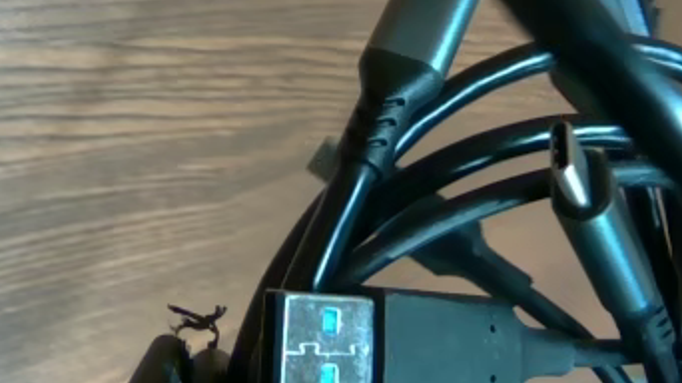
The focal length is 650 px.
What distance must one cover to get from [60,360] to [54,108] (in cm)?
11.9

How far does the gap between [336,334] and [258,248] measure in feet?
1.010

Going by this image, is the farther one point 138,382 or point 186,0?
point 186,0

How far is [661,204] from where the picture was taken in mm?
125

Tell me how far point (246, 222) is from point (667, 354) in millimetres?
276

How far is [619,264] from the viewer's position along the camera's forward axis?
11.2 cm

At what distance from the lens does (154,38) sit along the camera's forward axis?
32.0 cm

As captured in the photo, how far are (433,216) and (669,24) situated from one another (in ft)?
2.650

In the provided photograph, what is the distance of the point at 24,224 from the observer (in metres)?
0.276

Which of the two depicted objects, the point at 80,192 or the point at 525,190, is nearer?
the point at 525,190

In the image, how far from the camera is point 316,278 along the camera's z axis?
9.2 cm

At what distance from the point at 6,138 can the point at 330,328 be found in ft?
0.778

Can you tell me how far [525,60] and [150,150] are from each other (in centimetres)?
25.0

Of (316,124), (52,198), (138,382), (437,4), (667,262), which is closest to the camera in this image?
(138,382)

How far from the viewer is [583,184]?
0.349ft

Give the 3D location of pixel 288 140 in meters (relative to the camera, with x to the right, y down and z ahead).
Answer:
(-0.034, -0.032, 0.400)

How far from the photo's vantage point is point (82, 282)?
0.988ft

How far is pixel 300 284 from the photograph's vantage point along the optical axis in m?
0.091

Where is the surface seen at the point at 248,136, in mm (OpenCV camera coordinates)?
(-55, -32, 375)

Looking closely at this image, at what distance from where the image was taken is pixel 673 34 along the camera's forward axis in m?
0.798

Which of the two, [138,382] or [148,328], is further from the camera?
[148,328]

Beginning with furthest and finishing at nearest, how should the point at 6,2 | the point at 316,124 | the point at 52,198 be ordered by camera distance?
the point at 316,124, the point at 52,198, the point at 6,2

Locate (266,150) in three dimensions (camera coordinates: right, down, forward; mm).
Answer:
(-46, -25, 386)
